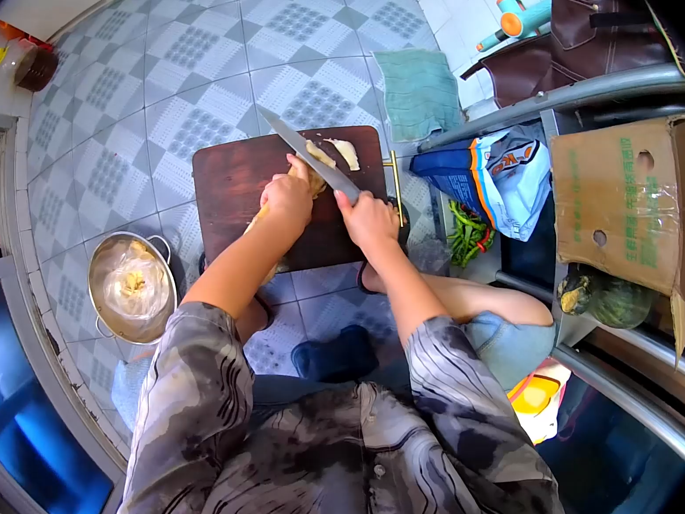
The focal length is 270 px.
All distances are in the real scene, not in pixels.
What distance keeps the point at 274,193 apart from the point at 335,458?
0.36m

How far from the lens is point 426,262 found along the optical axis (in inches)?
25.95

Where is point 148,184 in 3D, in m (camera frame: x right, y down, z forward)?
(-0.497, -0.194, 0.553)

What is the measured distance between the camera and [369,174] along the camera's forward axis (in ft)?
1.59

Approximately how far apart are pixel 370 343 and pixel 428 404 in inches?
19.14

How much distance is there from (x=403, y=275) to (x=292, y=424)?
24.1 centimetres

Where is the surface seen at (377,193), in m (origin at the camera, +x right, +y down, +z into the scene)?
(0.066, -0.118, 0.491)

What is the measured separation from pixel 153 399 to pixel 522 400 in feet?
2.05

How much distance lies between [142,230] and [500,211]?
819 millimetres

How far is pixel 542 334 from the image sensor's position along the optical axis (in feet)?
0.92

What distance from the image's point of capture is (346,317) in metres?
0.70

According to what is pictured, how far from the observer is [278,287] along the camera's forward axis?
0.67 metres

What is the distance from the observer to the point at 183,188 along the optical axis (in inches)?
22.54

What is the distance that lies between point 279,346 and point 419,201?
1.762 ft

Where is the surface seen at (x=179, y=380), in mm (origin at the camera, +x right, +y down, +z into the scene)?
(-134, 103, 178)

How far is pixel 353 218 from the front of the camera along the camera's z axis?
1.440 ft

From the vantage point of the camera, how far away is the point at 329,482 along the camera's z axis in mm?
172

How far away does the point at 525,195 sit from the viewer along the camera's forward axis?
1.278ft
